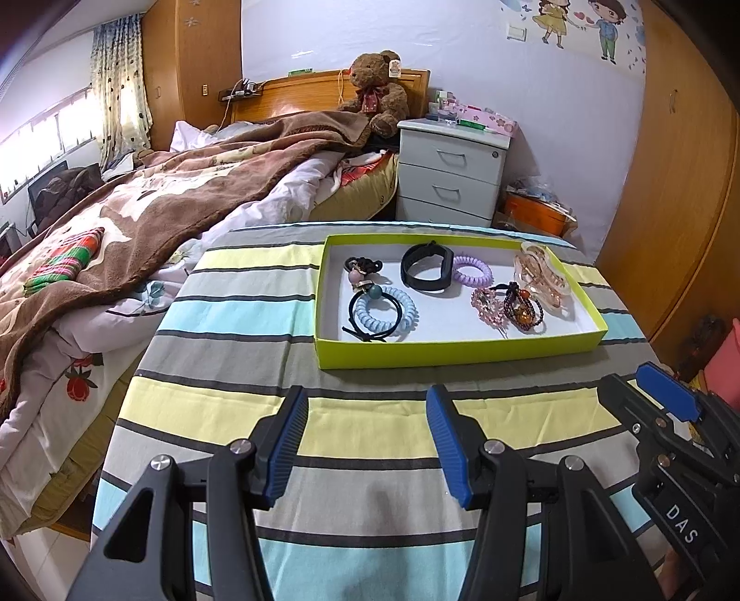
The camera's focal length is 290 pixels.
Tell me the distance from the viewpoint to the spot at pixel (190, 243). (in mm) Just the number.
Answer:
454
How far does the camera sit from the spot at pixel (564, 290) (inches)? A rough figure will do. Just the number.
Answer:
10
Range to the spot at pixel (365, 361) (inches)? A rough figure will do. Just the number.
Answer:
8
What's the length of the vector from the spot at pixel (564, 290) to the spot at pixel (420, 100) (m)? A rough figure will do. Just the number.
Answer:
1.27
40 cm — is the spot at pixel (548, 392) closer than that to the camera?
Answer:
yes
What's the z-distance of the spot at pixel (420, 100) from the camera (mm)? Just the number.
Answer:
1030
